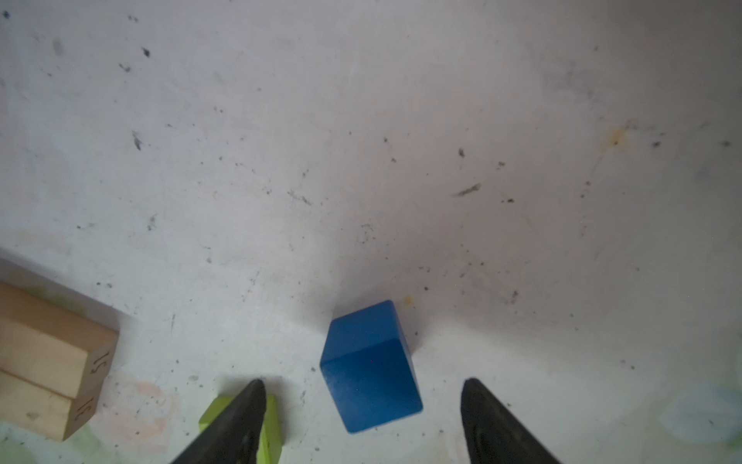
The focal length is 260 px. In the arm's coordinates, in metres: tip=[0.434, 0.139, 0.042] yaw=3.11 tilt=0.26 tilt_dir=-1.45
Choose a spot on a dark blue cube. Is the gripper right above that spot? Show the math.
Dark blue cube: pixel (369, 369)
Where the gripper would land: (360, 395)
Offset right in the picture ≈ 0.004 m
Offset up in the picture ≈ 0.011 m
Picture right, in the arm's axes = (cos(yaw), sin(yaw)) = (cos(3.11), sin(3.11)) = (-1.000, 0.032)
Picture up, in the arm's axes = (-sin(yaw), cos(yaw)) = (-0.032, -1.000)
Move = offset right · picture right + offset up · picture up = 0.004 · (-1.000, 0.032) + 0.011 · (-0.032, -1.000) = (-0.004, -0.011) m
Target = tip + move = (0.434, 0.139) + (-0.004, -0.011) = (0.430, 0.128) m
Length of the move = √((-0.004)² + (-0.011)²) = 0.012 m
Lined up (within 0.02 m)? 0.012 < 0.02, so yes
